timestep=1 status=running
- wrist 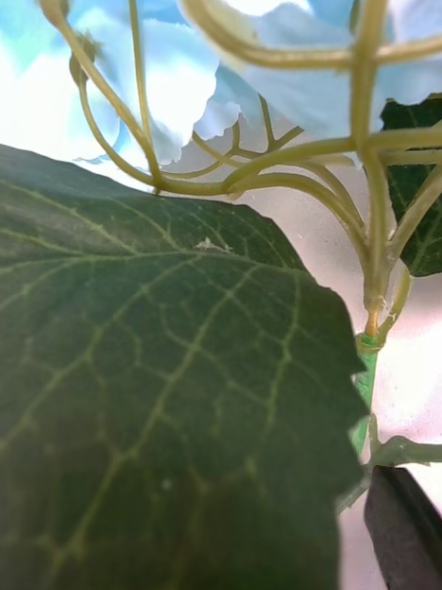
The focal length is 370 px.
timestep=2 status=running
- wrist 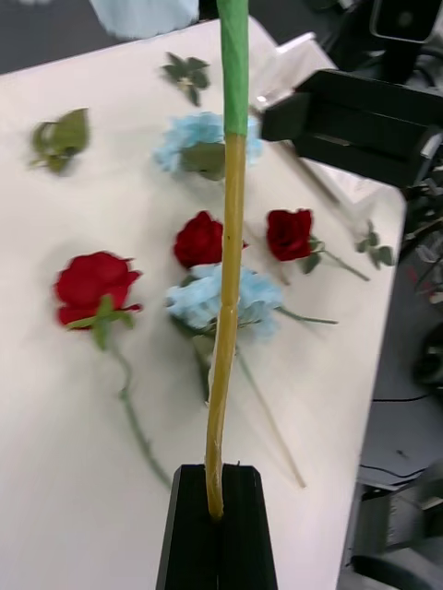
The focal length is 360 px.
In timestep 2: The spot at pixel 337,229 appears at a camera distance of 80 centimetres.
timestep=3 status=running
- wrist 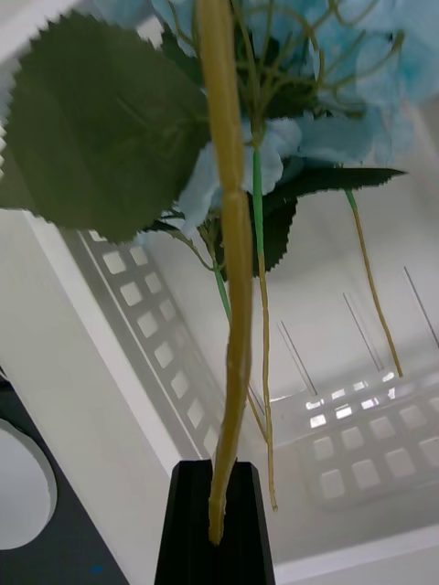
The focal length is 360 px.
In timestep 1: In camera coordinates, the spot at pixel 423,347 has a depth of 12 centimetres.
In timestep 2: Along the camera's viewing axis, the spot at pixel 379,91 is 25 centimetres out.
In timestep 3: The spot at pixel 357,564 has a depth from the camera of 22 centimetres.
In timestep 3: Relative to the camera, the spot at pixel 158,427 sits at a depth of 23 centimetres.
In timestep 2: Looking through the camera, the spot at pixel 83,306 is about 35 centimetres away.
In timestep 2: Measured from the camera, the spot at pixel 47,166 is 43 centimetres away.
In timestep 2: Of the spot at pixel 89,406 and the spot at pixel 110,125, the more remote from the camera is the spot at pixel 110,125.
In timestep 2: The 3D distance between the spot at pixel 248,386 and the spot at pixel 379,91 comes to 36 centimetres.
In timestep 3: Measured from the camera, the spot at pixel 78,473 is 39 centimetres away.
